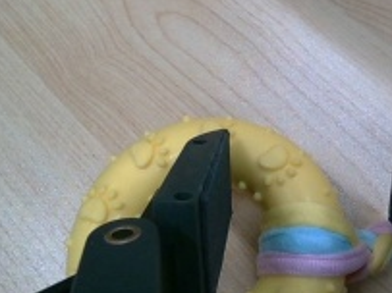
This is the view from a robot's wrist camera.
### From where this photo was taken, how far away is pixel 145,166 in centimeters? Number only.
9.6

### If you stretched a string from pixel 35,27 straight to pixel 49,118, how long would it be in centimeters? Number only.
4.1

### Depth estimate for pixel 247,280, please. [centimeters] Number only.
11.4

